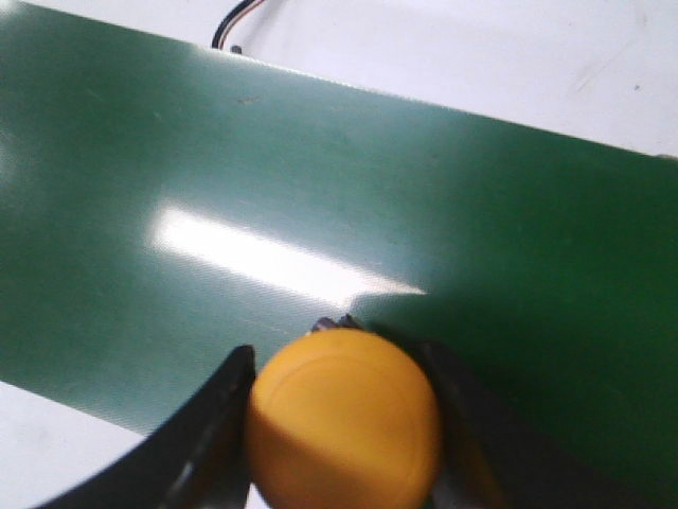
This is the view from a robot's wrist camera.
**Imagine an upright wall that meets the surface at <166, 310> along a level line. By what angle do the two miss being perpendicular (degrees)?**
1°

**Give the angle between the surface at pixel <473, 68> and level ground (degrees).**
0°

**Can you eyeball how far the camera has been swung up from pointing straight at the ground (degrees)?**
8°

